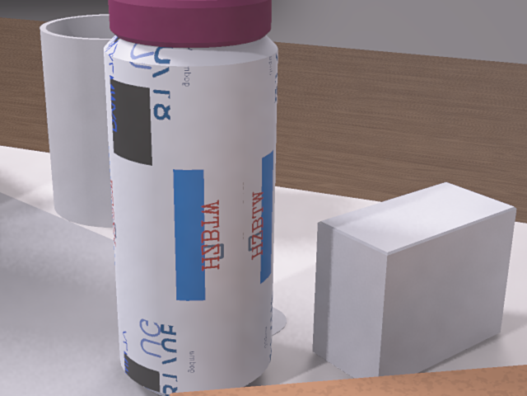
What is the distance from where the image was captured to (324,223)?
338 mm

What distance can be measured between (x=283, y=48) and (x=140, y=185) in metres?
4.654

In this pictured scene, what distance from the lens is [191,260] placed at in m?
0.300

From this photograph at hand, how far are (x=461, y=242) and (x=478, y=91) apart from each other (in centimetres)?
381.8

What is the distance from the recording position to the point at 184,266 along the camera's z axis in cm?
30.1

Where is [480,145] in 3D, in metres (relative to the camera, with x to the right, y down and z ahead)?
(0.814, -0.196, 3.232)

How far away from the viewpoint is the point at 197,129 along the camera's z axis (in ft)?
0.930

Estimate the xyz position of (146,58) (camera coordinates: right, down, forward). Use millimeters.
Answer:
(-38, -45, 279)

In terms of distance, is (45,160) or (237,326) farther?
(45,160)

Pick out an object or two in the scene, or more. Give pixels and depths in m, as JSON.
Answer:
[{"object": "jar", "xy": [193, 189], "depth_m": 0.291}]

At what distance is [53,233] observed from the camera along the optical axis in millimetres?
473

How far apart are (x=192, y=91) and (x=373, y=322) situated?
0.377 feet

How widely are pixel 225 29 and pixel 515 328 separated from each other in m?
0.199

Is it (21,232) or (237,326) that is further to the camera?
(21,232)

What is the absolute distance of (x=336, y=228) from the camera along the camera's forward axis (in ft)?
1.095

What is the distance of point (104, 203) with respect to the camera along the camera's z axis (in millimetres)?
477

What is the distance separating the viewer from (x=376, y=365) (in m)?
0.331

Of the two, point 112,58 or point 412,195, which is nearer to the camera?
point 112,58
